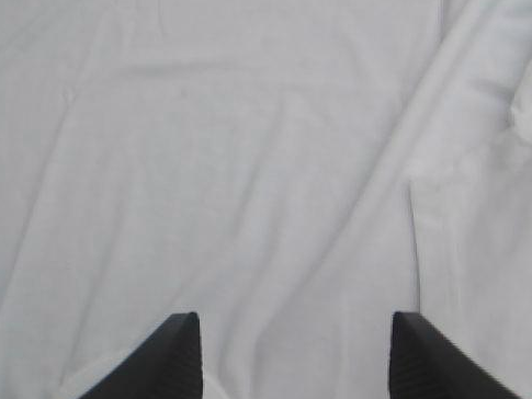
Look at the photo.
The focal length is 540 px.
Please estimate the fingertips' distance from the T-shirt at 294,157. 230 millimeters from the fingertips.
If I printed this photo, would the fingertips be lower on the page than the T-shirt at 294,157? Yes.
